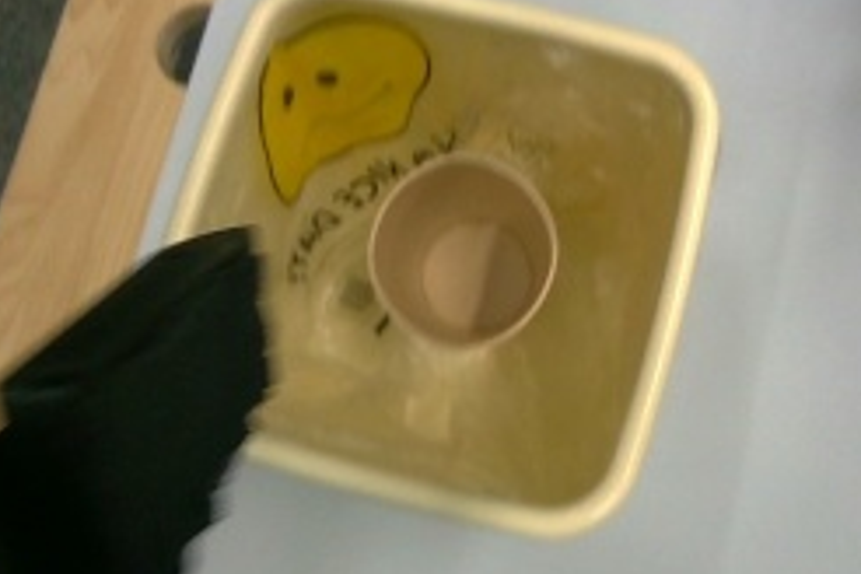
(1) Can the hand, opened 160 mm, get around the cup seen at (463, 239)? (yes/no)
Solution: yes
(2) distance from camera to the cup seen at (463, 239), in mm? Just the number.
Solution: 359
